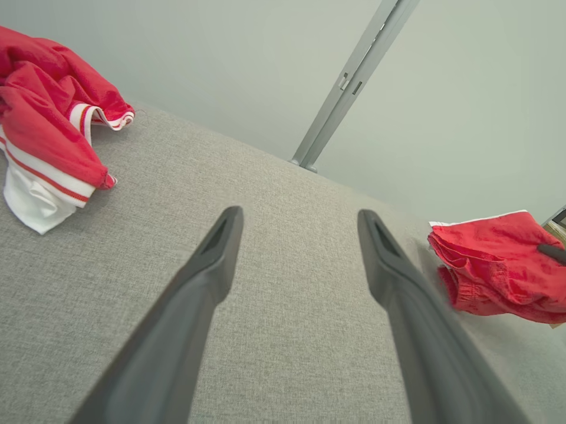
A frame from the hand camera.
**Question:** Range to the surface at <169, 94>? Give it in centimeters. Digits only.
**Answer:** 57.4

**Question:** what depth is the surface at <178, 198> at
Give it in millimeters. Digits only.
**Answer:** 265

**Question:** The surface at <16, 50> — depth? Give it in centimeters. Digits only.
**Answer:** 20.0

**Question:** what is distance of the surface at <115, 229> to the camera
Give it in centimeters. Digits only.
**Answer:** 21.2

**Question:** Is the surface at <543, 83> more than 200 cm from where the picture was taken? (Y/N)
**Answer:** N

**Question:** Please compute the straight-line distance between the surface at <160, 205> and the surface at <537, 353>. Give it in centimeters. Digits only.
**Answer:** 51.7

